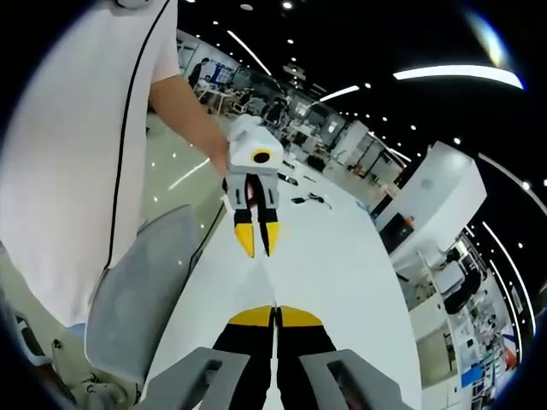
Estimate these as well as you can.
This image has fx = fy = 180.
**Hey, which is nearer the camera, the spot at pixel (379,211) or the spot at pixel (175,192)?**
The spot at pixel (175,192).

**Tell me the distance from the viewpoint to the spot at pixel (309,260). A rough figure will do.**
0.7 metres.

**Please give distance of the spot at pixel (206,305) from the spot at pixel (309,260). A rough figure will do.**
0.5 metres.

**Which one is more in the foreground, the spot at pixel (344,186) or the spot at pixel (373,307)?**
The spot at pixel (373,307).

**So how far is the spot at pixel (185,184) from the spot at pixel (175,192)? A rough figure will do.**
0.3 metres.

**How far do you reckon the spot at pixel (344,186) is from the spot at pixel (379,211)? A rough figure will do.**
1.8 metres.

